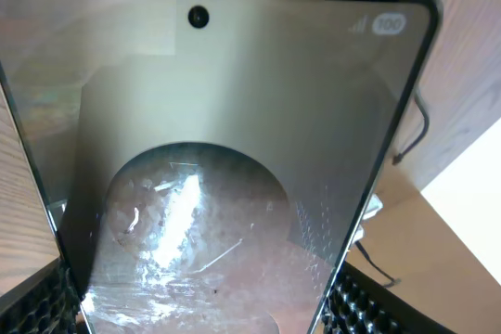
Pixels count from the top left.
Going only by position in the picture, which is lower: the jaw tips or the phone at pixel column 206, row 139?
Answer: the jaw tips
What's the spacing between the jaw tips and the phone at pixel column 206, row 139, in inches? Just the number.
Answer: 1.8
